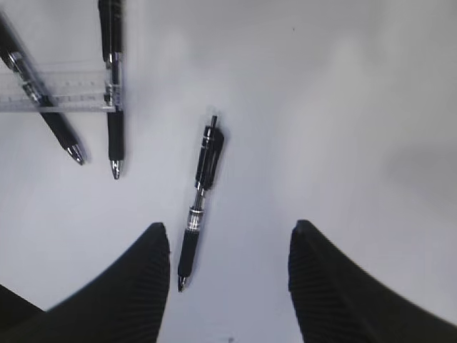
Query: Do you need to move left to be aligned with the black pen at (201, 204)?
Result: Yes.
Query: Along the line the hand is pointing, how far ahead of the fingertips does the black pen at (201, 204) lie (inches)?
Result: 5.3
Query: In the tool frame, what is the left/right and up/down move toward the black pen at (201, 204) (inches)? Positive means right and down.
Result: -0.7, 2.8
